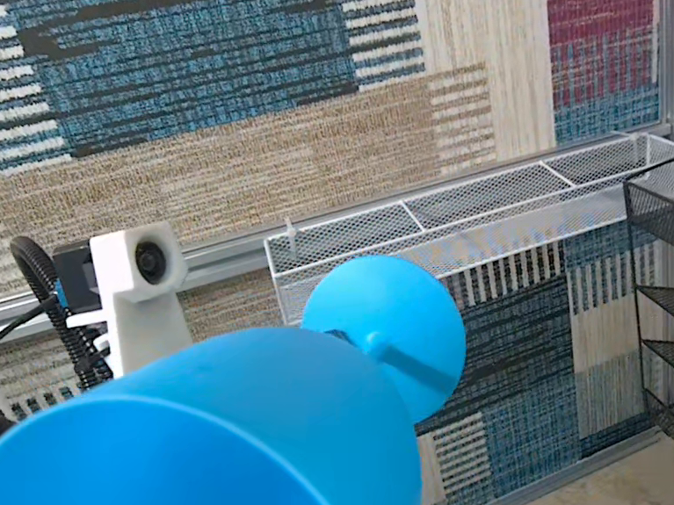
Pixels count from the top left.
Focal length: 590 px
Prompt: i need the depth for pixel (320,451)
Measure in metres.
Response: Depth: 0.110 m.

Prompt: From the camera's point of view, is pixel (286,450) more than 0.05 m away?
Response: yep

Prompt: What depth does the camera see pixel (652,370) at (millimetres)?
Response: 775 mm or so.

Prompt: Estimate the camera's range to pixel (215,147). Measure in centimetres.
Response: About 59.7 cm.

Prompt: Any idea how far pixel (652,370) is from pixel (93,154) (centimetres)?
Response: Roughly 72.3 cm.

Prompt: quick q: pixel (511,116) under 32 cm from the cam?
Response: nope

